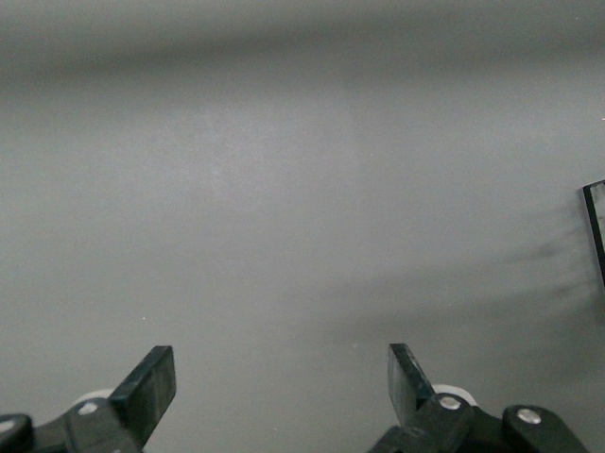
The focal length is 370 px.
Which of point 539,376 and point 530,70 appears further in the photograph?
point 539,376

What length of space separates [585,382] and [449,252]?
0.983ft

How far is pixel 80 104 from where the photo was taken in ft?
1.774

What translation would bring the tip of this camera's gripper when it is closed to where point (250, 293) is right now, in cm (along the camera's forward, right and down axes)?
(39.6, -7.4, 3.3)

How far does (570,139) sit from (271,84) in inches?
17.71

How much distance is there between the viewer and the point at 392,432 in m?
0.086

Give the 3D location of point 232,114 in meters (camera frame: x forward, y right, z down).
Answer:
(0.541, -0.108, -0.172)

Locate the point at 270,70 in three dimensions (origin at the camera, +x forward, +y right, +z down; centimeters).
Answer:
(53.6, -5.1, -23.6)

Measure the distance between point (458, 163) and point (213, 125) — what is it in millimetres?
368

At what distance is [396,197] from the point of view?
54.7cm

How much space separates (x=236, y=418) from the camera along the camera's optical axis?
1.886ft

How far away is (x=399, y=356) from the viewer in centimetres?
13.6

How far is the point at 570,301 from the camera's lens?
558 millimetres

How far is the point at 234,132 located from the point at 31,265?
37.5 centimetres

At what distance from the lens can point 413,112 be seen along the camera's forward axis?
538mm

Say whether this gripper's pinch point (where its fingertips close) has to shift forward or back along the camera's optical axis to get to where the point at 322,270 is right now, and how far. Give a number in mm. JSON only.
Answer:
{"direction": "forward", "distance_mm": 392}

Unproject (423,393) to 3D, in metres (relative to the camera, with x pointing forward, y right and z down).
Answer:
(0.114, 0.037, 0.051)

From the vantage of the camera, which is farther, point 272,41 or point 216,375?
point 216,375

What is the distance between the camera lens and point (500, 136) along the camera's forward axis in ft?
1.769

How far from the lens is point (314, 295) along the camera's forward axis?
559 millimetres

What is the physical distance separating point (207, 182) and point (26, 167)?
0.275m

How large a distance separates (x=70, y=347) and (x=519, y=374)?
70.2cm

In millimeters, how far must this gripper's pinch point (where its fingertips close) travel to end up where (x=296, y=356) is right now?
424

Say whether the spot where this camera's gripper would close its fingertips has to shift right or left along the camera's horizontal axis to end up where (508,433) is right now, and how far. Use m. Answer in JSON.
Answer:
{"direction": "right", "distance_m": 0.063}
